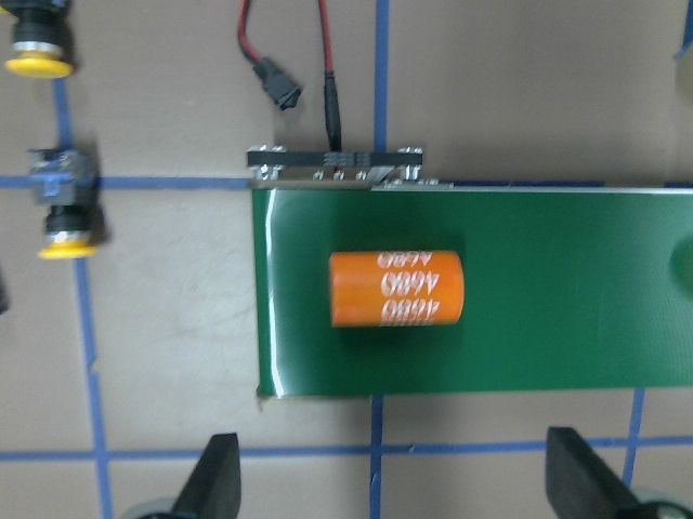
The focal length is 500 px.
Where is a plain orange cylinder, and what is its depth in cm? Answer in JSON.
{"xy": [388, 287], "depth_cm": 30.7}
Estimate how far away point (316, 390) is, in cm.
35.4
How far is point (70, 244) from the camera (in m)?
0.359
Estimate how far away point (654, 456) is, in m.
0.467
